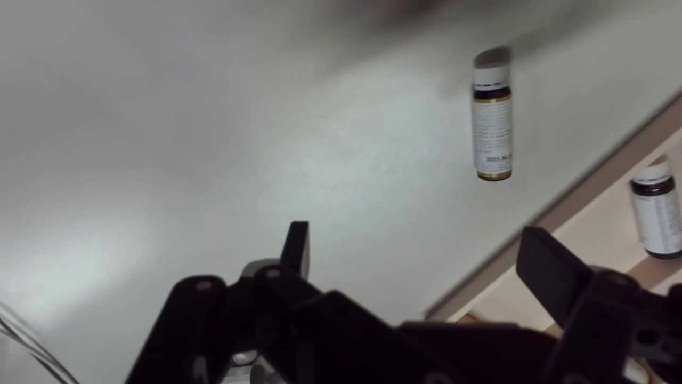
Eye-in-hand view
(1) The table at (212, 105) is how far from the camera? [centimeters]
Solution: Roughly 30.2 cm.
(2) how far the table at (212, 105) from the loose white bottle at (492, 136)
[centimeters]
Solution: Roughly 20.9 cm.
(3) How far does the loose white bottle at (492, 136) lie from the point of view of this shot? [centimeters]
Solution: Roughly 27.1 cm.
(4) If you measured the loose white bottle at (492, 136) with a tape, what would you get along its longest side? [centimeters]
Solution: Roughly 9.0 cm.
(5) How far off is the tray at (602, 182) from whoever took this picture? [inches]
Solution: Roughly 10.9 in.
